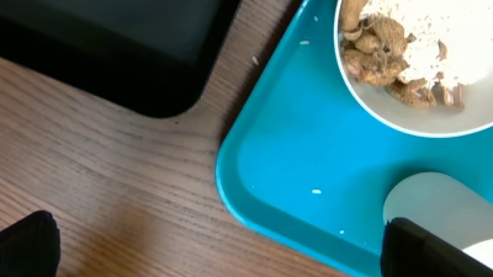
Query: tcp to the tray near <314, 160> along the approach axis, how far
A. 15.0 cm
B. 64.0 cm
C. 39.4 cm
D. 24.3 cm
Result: A
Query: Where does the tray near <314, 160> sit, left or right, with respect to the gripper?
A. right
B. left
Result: A
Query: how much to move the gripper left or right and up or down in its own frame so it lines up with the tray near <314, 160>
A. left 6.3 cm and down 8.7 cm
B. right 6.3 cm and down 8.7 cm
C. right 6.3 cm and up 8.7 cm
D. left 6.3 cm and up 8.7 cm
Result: B
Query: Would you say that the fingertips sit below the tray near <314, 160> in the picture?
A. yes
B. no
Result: A
